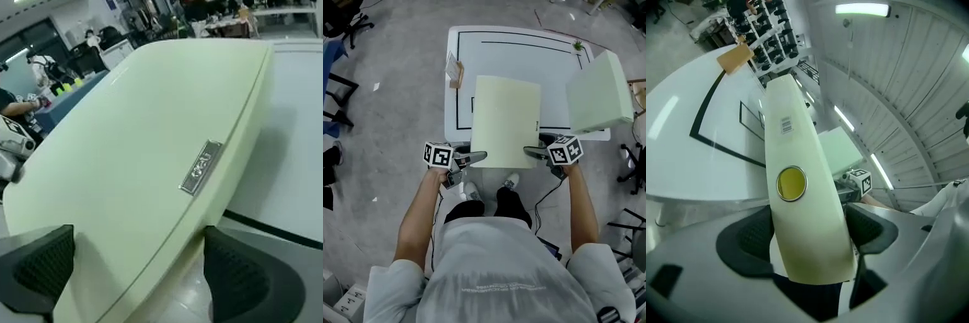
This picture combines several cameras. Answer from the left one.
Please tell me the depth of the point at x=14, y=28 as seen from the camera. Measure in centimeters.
228.4cm.

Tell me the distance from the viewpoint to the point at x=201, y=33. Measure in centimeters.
192.1cm or so.

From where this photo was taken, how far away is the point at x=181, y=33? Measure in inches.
Estimated at 85.7in.

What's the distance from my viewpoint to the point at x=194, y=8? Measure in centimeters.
Estimated at 180.4cm.

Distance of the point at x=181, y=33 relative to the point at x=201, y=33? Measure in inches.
It's about 16.9in.

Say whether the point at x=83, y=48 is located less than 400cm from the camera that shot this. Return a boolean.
true

